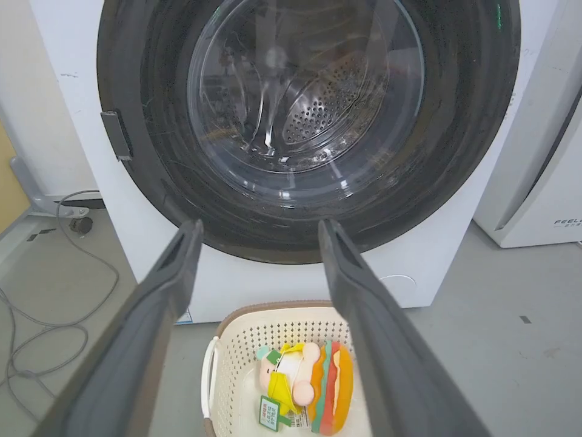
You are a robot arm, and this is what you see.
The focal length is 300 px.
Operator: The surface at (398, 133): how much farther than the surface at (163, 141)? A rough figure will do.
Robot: 7 centimeters
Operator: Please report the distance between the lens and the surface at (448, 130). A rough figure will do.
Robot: 40 centimeters
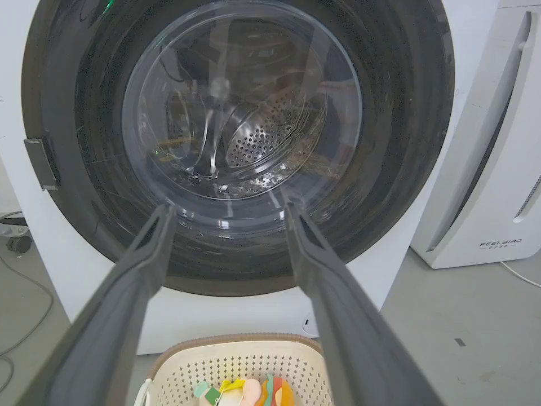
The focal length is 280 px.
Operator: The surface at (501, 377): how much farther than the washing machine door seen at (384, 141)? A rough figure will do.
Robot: 25 centimeters
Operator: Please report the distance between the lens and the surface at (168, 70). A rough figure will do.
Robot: 31 centimeters
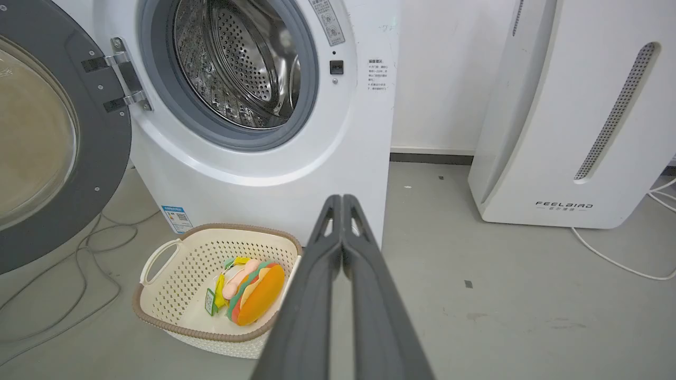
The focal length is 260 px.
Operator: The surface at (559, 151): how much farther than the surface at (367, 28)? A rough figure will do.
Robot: 21 centimeters
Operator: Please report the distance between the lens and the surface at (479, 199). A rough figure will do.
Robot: 79 centimeters
